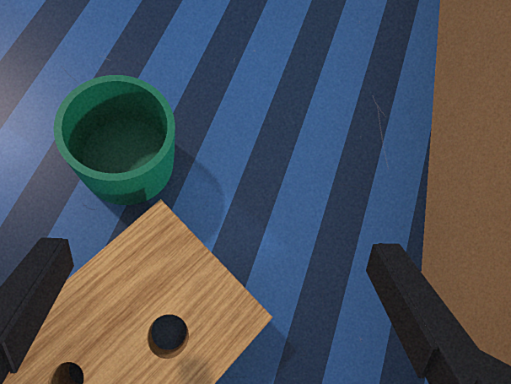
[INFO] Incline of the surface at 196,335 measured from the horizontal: 0 degrees
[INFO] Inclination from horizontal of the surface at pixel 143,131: 0 degrees
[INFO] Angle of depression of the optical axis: 69 degrees
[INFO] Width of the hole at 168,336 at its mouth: 18 millimetres
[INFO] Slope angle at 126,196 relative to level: 89 degrees
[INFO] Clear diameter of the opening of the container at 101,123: 49 millimetres
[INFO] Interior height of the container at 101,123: 39 millimetres
